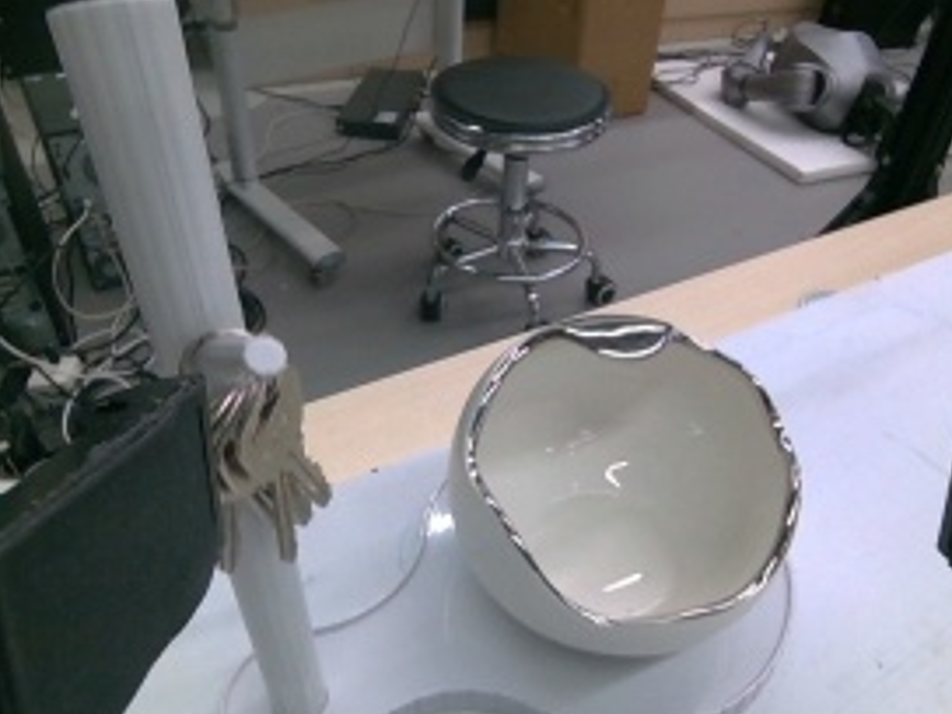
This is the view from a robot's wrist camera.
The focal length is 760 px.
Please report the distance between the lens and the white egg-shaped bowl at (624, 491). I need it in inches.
13.8 in
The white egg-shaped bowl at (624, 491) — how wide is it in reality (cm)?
12.7 cm
